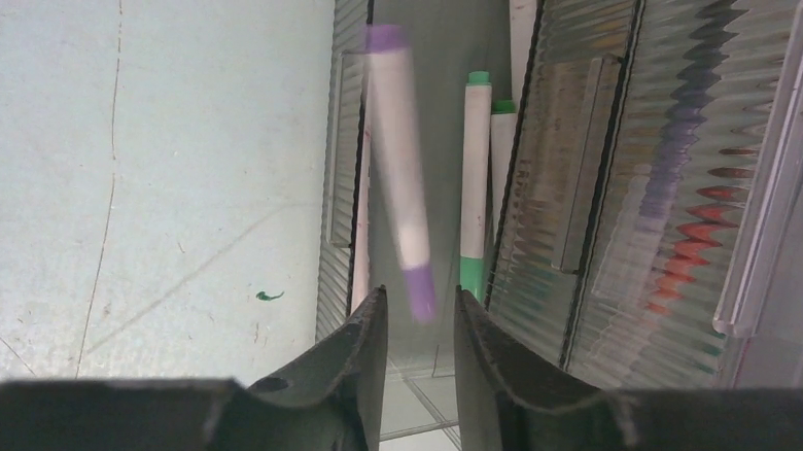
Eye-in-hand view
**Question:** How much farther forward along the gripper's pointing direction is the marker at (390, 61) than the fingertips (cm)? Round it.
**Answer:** ~12 cm.

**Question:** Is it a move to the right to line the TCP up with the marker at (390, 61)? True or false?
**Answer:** False.

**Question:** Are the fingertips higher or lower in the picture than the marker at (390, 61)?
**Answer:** Lower.

